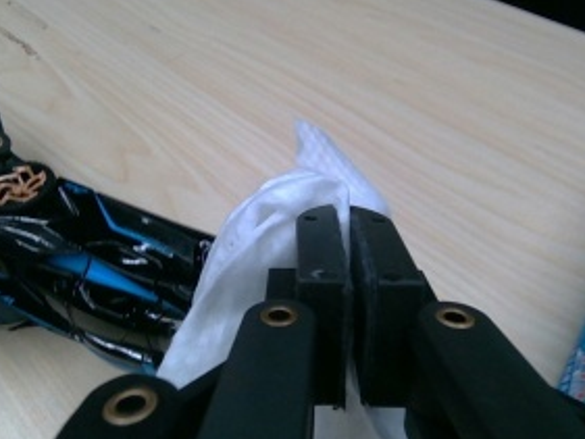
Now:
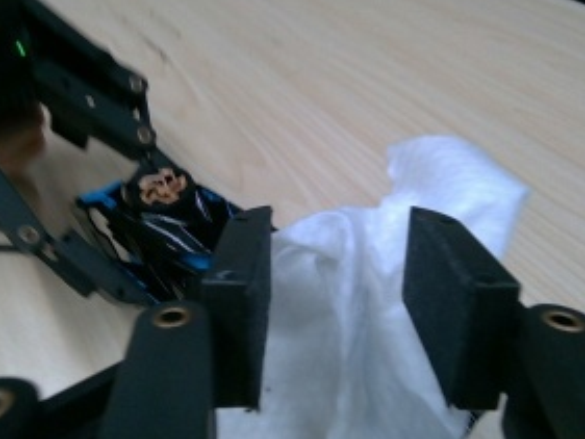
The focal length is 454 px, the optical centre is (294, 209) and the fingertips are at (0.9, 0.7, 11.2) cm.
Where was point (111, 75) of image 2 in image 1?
out of view
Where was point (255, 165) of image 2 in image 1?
[139, 154]
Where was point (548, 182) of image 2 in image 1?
[428, 143]
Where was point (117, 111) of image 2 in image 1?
out of view
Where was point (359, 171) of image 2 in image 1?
[250, 151]
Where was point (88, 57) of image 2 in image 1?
out of view
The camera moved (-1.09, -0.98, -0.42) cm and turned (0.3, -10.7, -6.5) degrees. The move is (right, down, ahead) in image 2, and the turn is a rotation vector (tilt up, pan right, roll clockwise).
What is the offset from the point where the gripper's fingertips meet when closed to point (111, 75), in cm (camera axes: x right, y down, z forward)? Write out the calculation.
Same point in image 1: out of view, so can't triangulate
Estimated depth ≈ 18.1 cm
Right of the camera = (x - centre x) * depth / focal length = (111 - 294) * 18.1 / 454 = -7.3 cm
Down from the camera = (y - centre y) * depth / focal length = (75 - 209) * 18.1 / 454 = -5.3 cm
From the fingertips = (right, down, depth) - fingertips = (-7.3, -5.3, 18.1) - (0.9, 0.7, 11.2) = (-8.2, -6.0, 6.9) cm
Between the fingers? no
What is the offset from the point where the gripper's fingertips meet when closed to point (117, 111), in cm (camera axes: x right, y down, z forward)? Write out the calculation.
Same point in image 1: out of view, so can't triangulate
Estimated depth ≈ 17.8 cm
Right of the camera = (x - centre x) * depth / focal length = (117 - 294) * 17.8 / 454 = -6.9 cm
Down from the camera = (y - centre y) * depth / focal length = (111 - 209) * 17.8 / 454 = -3.8 cm
From the fingertips = (right, down, depth) - fingertips = (-6.9, -3.8, 17.8) - (0.9, 0.7, 11.2) = (-7.8, -4.5, 6.6) cm
Between the fingers? no
